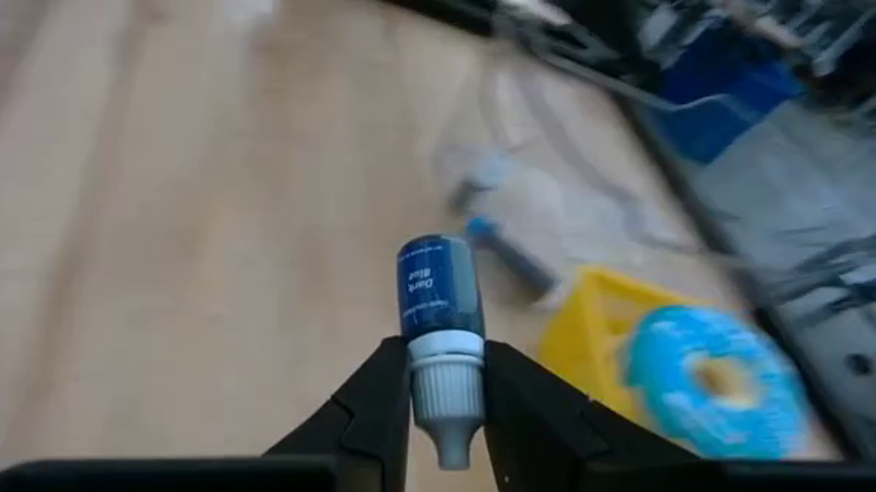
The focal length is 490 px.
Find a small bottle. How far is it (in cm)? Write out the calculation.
Location: (441, 314)
Endpoints: (434, 236), (455, 468)
Size in pixels = sqrt((455 - 434)^2 + (468 - 236)^2) = 233 px
Actual size ≈ 4.9 cm
Distance from the camera = focal length * actual size / size in pixels = 490 * 4.9 / 233 = 10.3 cm
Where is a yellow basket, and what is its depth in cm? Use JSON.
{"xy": [612, 301], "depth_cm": 26.2}
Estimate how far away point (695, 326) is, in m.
0.238
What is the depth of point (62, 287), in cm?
19.7
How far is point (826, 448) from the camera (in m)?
0.342
